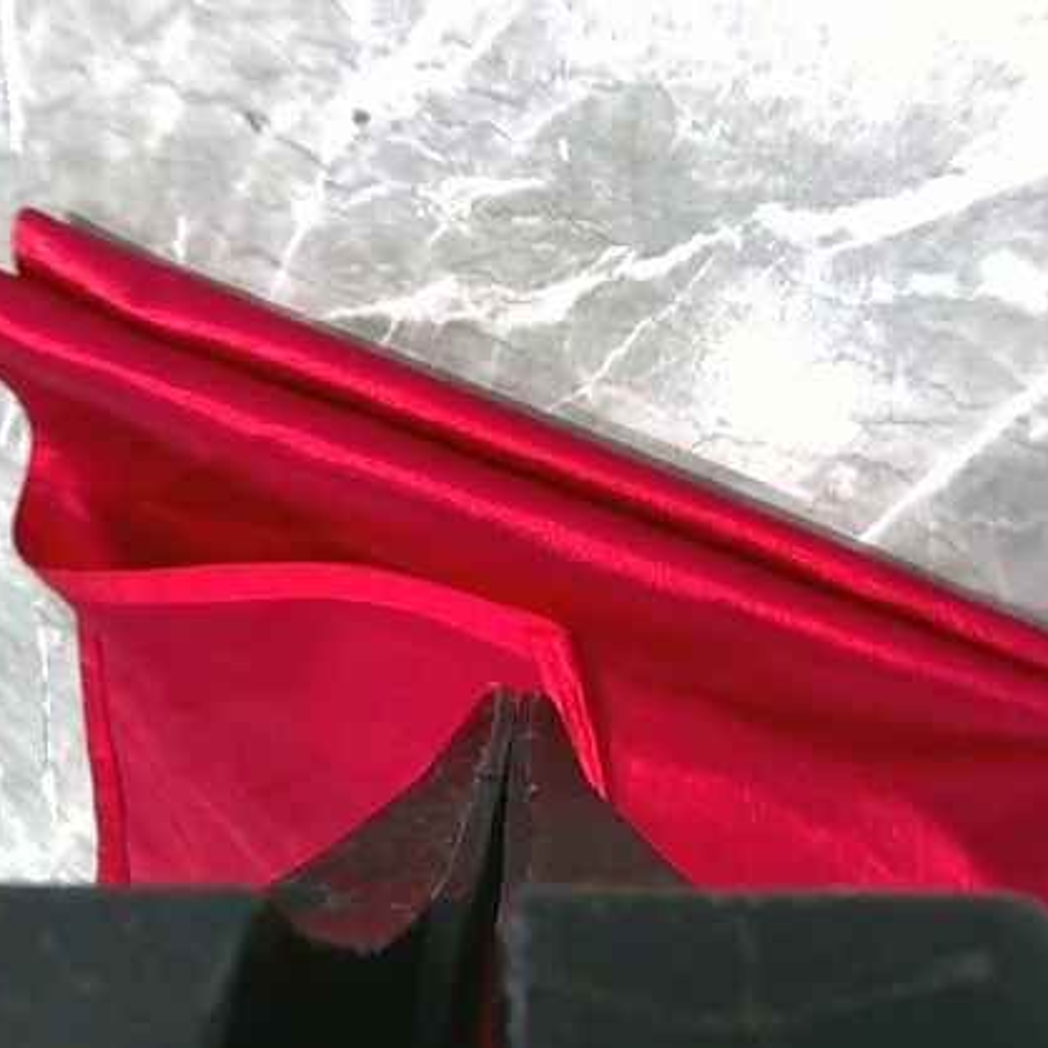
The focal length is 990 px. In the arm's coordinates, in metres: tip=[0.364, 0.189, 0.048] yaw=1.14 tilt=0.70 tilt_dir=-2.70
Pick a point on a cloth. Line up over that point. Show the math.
Cloth: pixel (307, 540)
Going straight down, the gripper lands at: (606, 647)
Error right in the image ≈ -0.072 m
Error up in the image ≈ 0.004 m
Image right, in the arm's axes = (cos(yaw), sin(yaw)) = (cos(1.14), sin(1.14)) = (0.418, 0.909)
Image up, in the arm's axes = (-sin(yaw), cos(yaw)) = (-0.909, 0.418)
Move = error right × image right + error up × image up = -0.072 × (0.418, 0.909) + 0.004 × (-0.909, 0.418) = (-0.034, -0.064) m
Target = tip + move = (0.364, 0.189) + (-0.034, -0.064) = (0.330, 0.125) m
Length of the move = √((-0.034)² + (-0.064)²) = 0.072 m
Already lined up (within 0.02 m)? 0.072 ≥ 0.02, so no
